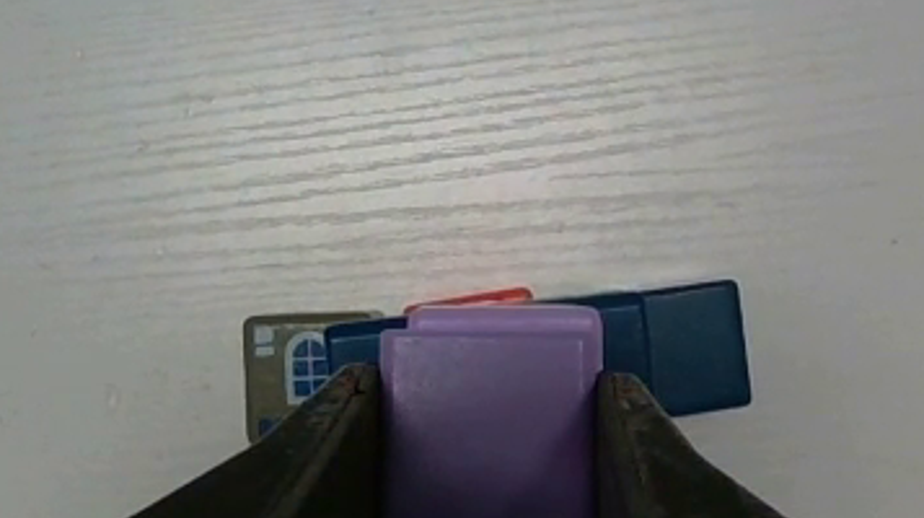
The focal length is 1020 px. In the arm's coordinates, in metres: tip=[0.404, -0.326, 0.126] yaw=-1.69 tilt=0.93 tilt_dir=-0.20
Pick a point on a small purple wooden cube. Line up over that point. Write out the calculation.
Small purple wooden cube: pixel (490, 384)
Where the gripper would land: (490, 393)
Gap right in the picture ≈ -0.001 m
Gap up in the picture ≈ 0.002 m
Picture right, in the arm's axes = (cos(yaw), sin(yaw)) = (cos(-1.69), sin(-1.69)) = (-0.119, -0.993)
Picture up, in the arm's axes = (-sin(yaw), cos(yaw)) = (0.993, -0.119)
Move = gap right · picture right + gap up · picture up = -0.001 · (-0.119, -0.993) + 0.002 · (0.993, -0.119) = (0.002, 0.001) m
Target = tip + move = (0.404, -0.326) + (0.002, 0.001) = (0.406, -0.325) m
Distance to move = √(0.002² + 0.001²) = 0.002 m
Lined up already (within 0.02 m)? 0.002 < 0.02, so yes
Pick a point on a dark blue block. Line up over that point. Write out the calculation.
Dark blue block: pixel (697, 345)
Where the gripper would land: (490, 393)
Gap right in the picture ≈ 0.053 m
Gap up in the picture ≈ 0.005 m
Picture right, in the arm's axes = (cos(yaw), sin(yaw)) = (cos(-1.69), sin(-1.69)) = (-0.119, -0.993)
Picture up, in the arm's axes = (-sin(yaw), cos(yaw)) = (0.993, -0.119)
Move = gap right · picture right + gap up · picture up = 0.053 · (-0.119, -0.993) + 0.005 · (0.993, -0.119) = (-0.001, -0.053) m
Target = tip + move = (0.404, -0.326) + (-0.001, -0.053) = (0.403, -0.379) m
Distance to move = √((-0.001)² + (-0.053)²) = 0.053 m
Lined up already (within 0.02 m)? 0.053 ≥ 0.02, so no
